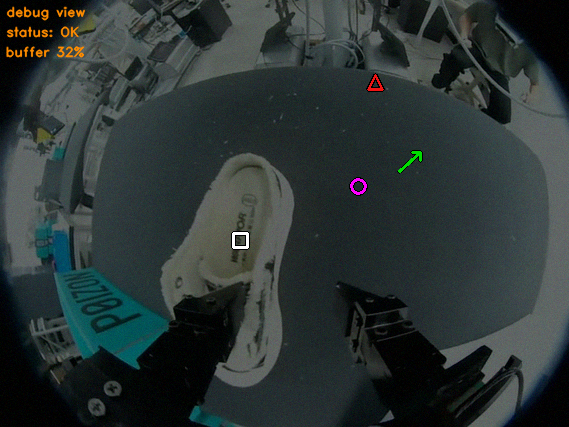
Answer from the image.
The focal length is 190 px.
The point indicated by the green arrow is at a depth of 6.7 inches.
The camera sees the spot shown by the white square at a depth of 7.0 inches.
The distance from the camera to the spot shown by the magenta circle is 7.3 inches.
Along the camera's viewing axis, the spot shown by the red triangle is 7.2 inches out.
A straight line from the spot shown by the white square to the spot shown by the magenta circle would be 5.1 inches long.
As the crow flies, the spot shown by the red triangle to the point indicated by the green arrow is 4.4 inches.
